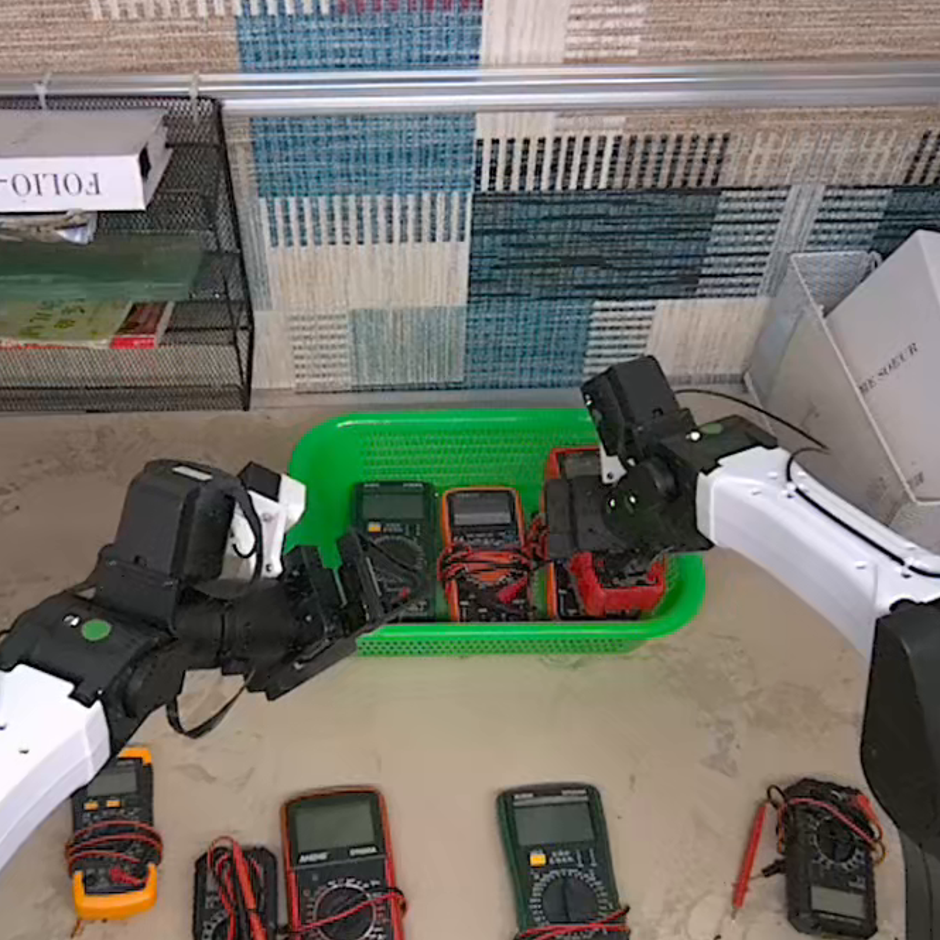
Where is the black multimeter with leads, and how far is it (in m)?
(233, 888), 0.839 m
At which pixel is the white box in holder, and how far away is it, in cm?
(915, 344), 98.3 cm
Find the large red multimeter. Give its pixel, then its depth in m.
(345, 909), 0.830 m
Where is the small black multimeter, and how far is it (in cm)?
(805, 911), 83.3 cm
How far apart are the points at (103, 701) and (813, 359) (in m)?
0.781
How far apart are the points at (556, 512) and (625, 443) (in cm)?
15.1
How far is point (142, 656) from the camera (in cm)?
56.4
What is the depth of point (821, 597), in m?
0.622
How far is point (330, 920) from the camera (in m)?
0.828
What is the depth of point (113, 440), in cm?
120.0
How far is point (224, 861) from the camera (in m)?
0.860
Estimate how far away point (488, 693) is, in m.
0.988
